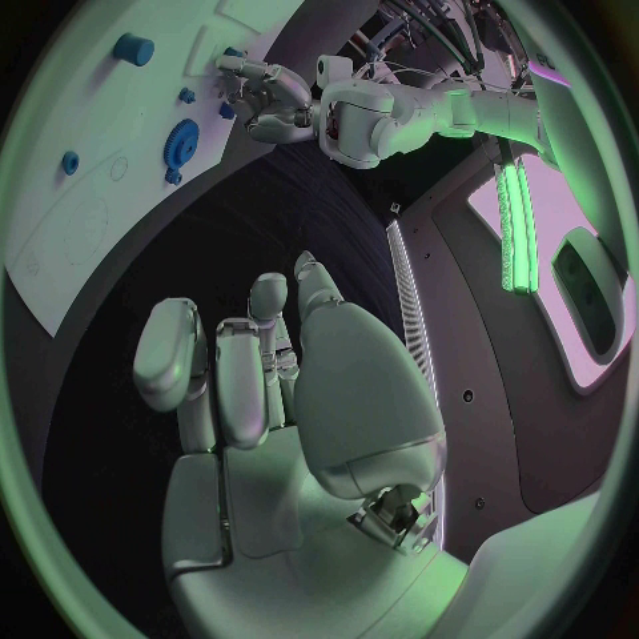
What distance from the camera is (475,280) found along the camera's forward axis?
4.095 ft

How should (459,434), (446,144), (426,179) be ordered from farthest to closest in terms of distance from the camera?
1. (426,179)
2. (446,144)
3. (459,434)

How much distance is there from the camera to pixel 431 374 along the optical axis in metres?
1.318

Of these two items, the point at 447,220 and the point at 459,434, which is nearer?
the point at 459,434

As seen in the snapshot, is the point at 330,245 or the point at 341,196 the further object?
the point at 341,196

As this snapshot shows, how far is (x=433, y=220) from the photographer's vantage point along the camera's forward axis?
196.6 cm

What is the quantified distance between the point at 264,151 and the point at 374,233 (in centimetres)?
202.6

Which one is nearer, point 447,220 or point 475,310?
point 475,310

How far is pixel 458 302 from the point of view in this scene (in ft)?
4.411

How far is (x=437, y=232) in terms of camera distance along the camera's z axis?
184.6cm

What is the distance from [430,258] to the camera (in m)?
1.811

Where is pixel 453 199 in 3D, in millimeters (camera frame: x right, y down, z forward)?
(1814, -1263, 1746)

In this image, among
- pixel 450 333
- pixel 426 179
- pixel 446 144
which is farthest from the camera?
pixel 426 179

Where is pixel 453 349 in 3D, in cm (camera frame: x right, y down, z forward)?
(117.6, 20.7, 125.6)

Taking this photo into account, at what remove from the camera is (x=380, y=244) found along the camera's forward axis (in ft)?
7.300

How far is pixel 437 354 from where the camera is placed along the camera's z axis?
4.475 feet

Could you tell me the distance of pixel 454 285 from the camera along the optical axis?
1.437 meters

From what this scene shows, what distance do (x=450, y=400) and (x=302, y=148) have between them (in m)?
2.566

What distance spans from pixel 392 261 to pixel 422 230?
561mm

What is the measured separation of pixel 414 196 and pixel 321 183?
5.875 ft

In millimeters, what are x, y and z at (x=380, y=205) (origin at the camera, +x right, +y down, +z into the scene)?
(1109, -1548, 2717)

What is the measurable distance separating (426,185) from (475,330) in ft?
7.018

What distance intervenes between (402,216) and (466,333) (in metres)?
2.058
